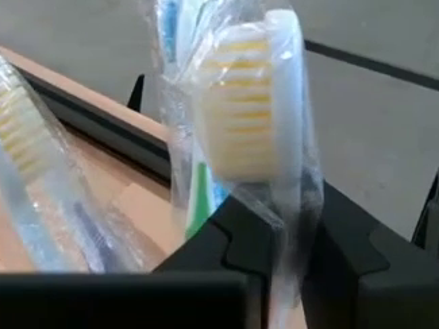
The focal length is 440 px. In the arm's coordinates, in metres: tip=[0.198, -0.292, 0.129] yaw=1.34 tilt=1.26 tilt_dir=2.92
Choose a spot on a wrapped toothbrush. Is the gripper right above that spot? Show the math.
Wrapped toothbrush: pixel (253, 96)
Spot straight below the gripper: (281, 183)
Offset right in the picture ≈ -0.006 m
Offset up in the picture ≈ -0.008 m (measured parallel to the ground, though from here the point appears above the landing spot)
Picture right, in the arm's axes = (cos(yaw), sin(yaw)) = (cos(1.34), sin(1.34)) = (0.229, 0.973)
Picture up, in the arm's axes = (-sin(yaw), cos(yaw)) = (-0.973, 0.229)
Move = offset right · picture right + offset up · picture up = -0.006 · (0.229, 0.973) + (-0.008) · (-0.973, 0.229) = (0.006, -0.008) m
New position = tip + move = (0.198, -0.292) + (0.006, -0.008) = (0.204, -0.300) m
Length of the move = √(0.006² + (-0.008)²) = 0.010 m
Lined up (within 0.02 m)? 0.010 < 0.02, so yes
